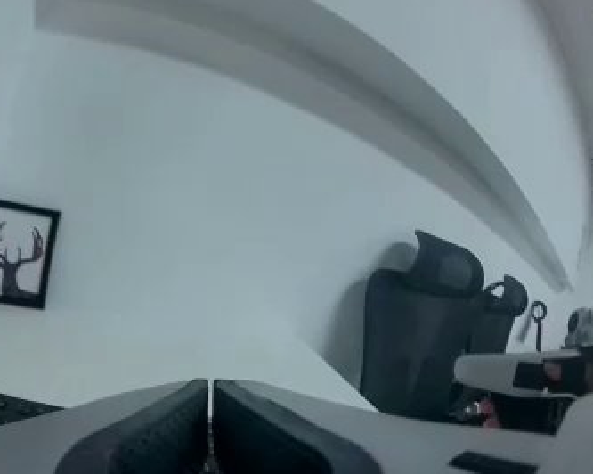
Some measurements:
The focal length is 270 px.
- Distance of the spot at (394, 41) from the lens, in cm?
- 55.5 cm
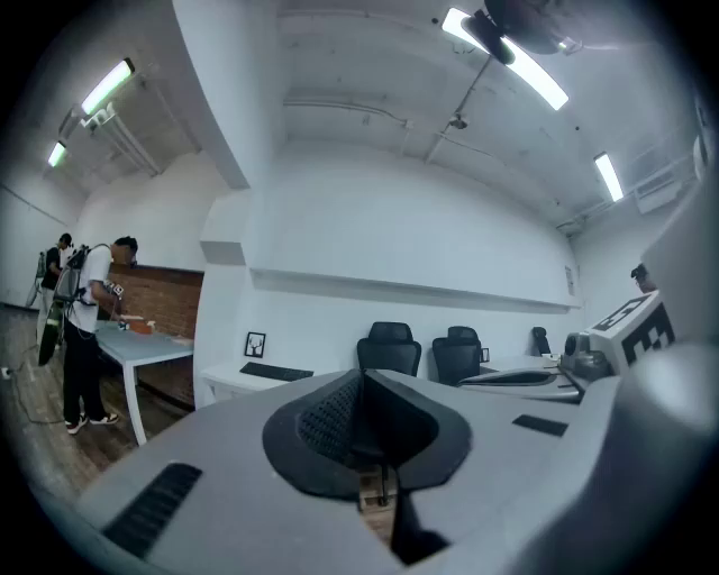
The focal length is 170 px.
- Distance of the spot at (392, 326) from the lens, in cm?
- 136.7 cm
